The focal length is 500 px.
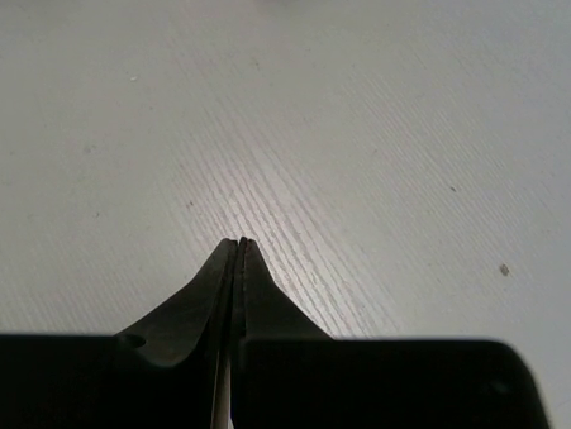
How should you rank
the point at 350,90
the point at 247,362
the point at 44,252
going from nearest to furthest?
the point at 247,362 → the point at 44,252 → the point at 350,90

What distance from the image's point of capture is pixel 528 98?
1.085ft

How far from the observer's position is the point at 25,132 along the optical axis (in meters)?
0.29

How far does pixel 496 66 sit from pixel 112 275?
0.28 metres

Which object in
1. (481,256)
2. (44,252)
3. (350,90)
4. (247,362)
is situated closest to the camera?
(247,362)

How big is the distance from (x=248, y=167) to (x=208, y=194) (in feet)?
0.10

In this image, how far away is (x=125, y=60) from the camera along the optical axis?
307 millimetres

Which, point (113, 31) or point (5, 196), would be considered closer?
point (5, 196)

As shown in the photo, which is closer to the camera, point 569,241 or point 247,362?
point 247,362

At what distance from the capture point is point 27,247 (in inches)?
10.59

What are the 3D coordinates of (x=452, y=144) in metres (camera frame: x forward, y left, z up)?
(0.315, -0.105, 0.044)

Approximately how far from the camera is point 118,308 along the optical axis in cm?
26.6

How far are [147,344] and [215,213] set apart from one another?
0.702 ft

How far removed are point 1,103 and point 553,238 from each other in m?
0.34

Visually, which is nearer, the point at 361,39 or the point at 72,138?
the point at 72,138

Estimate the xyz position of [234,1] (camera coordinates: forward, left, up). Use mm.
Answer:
(327, 34, 143)

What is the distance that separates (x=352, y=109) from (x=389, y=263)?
0.10 metres

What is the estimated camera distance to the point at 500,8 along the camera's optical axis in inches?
13.74

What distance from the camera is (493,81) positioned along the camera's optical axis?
0.33m

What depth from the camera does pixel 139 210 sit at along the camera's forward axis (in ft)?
0.92

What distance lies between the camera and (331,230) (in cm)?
29.1

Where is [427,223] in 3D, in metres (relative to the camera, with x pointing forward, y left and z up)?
(0.299, -0.084, -0.005)

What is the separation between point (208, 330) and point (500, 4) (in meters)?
0.36
